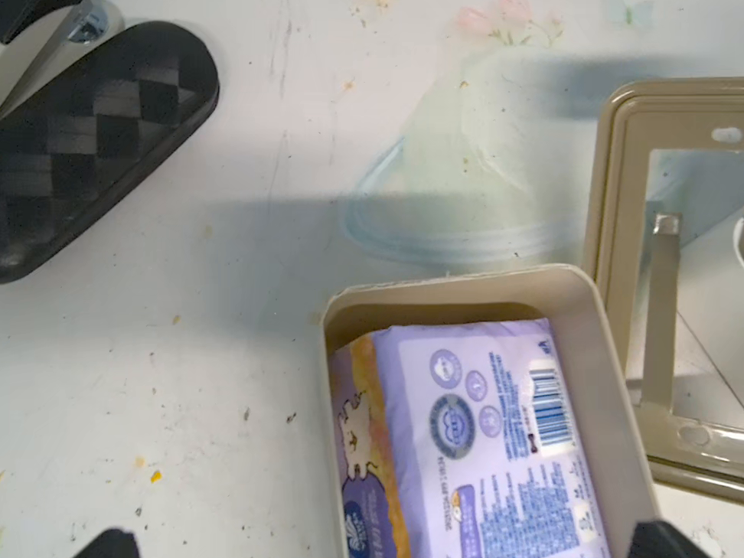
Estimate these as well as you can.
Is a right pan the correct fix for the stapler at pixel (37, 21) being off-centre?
no
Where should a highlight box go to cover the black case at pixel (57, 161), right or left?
left
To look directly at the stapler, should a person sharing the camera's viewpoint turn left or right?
left
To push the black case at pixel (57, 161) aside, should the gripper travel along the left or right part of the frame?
left
